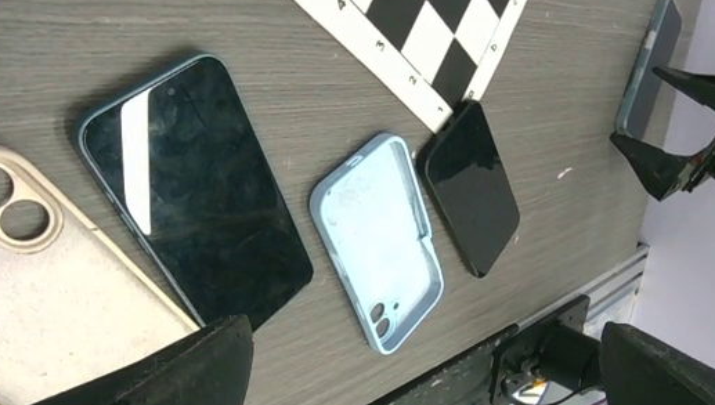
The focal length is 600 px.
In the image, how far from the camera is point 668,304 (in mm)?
834

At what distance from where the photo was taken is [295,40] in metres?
0.31

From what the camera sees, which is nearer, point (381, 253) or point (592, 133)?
point (381, 253)

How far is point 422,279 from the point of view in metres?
0.44

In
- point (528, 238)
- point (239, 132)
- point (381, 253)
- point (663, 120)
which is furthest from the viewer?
point (663, 120)

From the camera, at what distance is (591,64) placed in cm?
54.3

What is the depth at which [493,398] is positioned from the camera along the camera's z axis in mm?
583

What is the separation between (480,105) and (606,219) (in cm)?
34.6

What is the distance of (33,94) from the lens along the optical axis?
237mm

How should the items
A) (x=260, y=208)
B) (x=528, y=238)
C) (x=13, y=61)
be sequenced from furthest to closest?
(x=528, y=238)
(x=260, y=208)
(x=13, y=61)

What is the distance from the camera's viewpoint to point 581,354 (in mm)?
588

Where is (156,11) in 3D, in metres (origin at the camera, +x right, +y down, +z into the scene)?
(-0.080, -0.076, 0.259)

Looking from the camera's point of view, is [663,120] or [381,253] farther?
[663,120]

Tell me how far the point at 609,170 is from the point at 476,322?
25.9cm

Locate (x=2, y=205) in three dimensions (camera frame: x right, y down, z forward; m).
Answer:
(-0.129, 0.002, 0.237)

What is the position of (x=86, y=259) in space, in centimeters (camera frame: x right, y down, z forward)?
(-11.2, 2.4, 26.3)

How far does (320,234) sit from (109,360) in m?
0.13

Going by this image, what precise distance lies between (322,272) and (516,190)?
0.22m

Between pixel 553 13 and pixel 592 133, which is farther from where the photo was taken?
pixel 592 133

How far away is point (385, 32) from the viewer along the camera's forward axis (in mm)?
349

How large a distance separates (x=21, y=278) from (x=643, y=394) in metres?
0.23

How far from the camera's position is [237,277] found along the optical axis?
31.6cm

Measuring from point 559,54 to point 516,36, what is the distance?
0.244 feet
